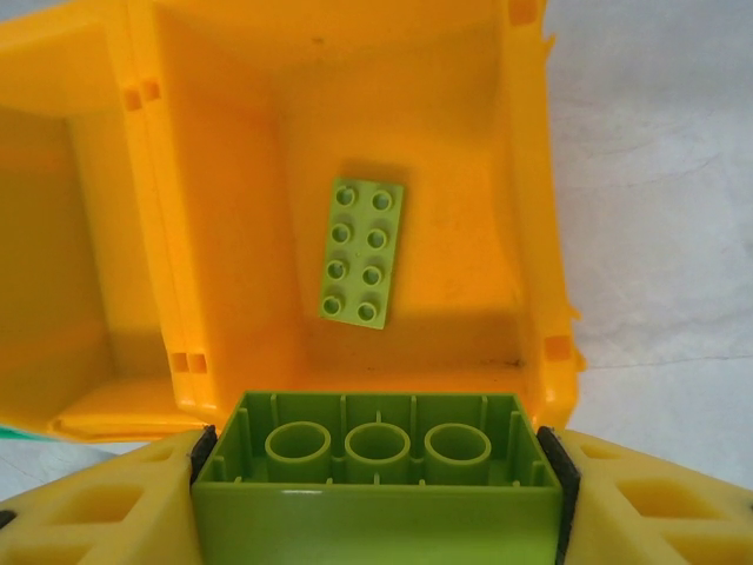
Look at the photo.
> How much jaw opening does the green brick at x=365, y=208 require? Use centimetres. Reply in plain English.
The green brick at x=365, y=208 is roughly 3.0 centimetres across.
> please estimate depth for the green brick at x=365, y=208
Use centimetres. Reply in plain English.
The depth of the green brick at x=365, y=208 is 19.9 centimetres.
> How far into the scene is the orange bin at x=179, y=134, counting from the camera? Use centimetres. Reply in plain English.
Measured from the camera, the orange bin at x=179, y=134 is 14.5 centimetres away.
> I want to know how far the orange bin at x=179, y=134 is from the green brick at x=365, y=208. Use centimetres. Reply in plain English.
Going straight from the orange bin at x=179, y=134 to the green brick at x=365, y=208 covers 8.0 centimetres.
